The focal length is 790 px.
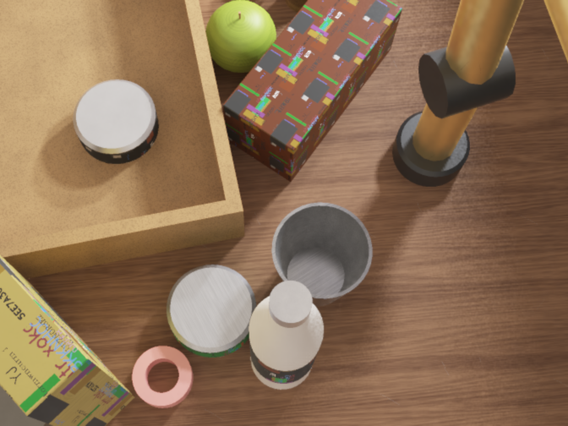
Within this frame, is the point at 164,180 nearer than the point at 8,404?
No

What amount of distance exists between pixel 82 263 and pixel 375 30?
0.373 meters

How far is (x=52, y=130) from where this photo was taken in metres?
0.837

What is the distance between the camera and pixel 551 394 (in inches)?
29.99

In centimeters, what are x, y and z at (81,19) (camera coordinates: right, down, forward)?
(-22.7, -21.7, 88.5)

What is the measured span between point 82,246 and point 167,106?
199 mm

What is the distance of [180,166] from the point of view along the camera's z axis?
0.827m

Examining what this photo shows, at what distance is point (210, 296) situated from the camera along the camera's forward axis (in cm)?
74.8

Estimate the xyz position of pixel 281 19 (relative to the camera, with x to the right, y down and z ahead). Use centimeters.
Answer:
(-0.3, -21.9, 89.6)

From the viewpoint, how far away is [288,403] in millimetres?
751

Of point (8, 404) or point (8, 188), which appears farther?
point (8, 188)

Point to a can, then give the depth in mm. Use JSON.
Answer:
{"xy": [116, 122], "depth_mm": 804}

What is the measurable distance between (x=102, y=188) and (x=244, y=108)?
17.5 cm

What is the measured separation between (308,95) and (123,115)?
0.629 feet

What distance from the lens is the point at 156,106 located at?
0.850 meters

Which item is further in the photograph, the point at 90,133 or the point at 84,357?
the point at 90,133

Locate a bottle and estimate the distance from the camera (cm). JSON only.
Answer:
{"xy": [285, 335], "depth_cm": 58.5}

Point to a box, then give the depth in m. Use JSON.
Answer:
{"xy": [11, 328], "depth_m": 0.549}

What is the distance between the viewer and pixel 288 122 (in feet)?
2.503

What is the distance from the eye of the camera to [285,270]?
30.55 inches
